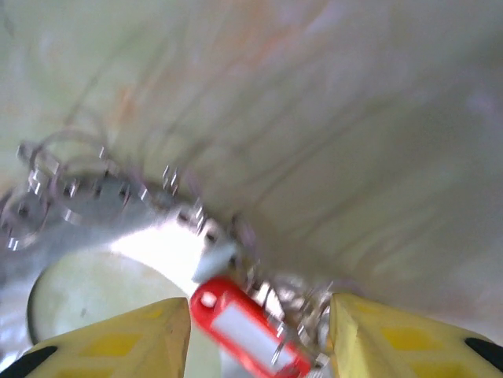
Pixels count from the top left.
**In the approach direction, what's the distance between the fingertips and the red key at (251, 331)? Give it in centimetres.**
0.8

**alignment move for the red key at (251, 331)? Give it in centimetres. Count left and up as positive.**
0.2, -1.8

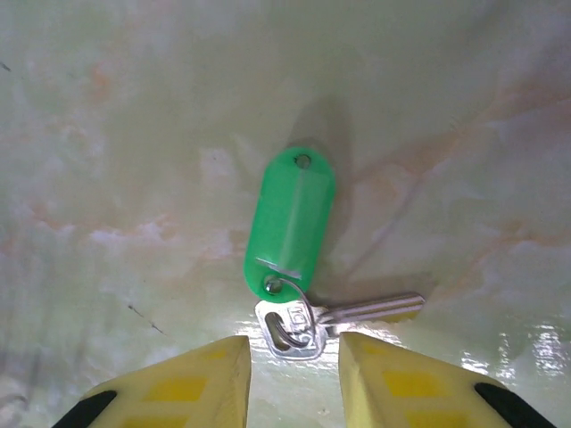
**In the approach direction, what's the distance between the fingertips and the green plastic tag at (291, 217)? Give it in centimetres.**
2.5

**alignment move for the green plastic tag at (291, 217)? Give it in centimetres. Use signs: + is left and up.**
0.1, 2.8

